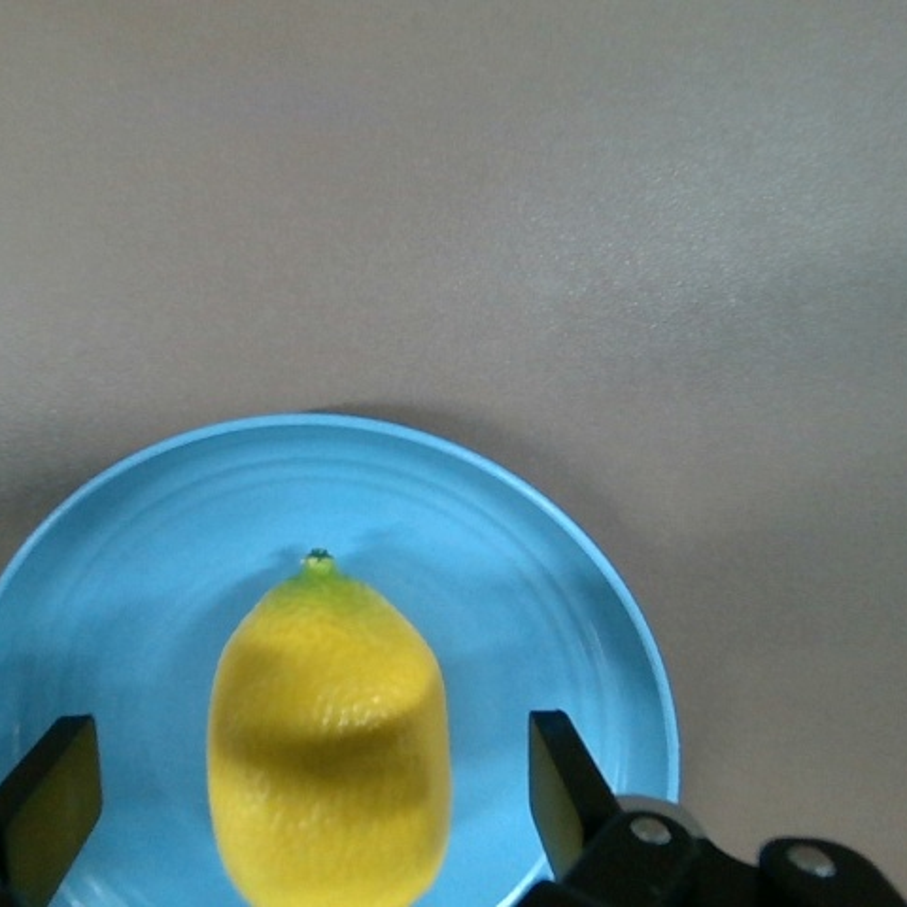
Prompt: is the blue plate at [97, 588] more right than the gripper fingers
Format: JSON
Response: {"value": false}

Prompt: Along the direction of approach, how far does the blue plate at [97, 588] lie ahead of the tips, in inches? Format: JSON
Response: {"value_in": 1.8}

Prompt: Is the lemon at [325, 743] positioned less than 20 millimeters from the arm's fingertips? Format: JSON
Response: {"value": true}

